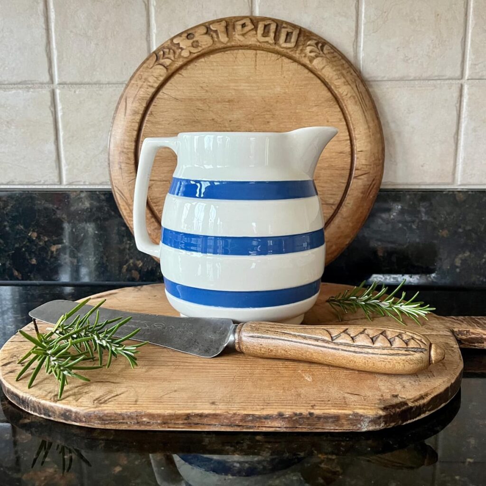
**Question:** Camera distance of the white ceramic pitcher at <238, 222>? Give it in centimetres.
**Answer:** Approximately 58.3 cm.

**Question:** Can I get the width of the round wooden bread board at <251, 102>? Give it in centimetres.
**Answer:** Approximately 27.0 cm.

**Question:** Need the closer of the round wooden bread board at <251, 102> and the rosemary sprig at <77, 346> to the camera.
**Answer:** The rosemary sprig.

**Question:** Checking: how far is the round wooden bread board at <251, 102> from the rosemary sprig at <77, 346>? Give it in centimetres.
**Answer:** Approximately 31.9 cm.

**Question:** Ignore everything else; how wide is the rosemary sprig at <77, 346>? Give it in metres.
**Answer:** Approximately 0.055 m.

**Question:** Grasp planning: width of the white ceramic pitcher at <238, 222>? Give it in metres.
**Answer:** Approximately 0.155 m.

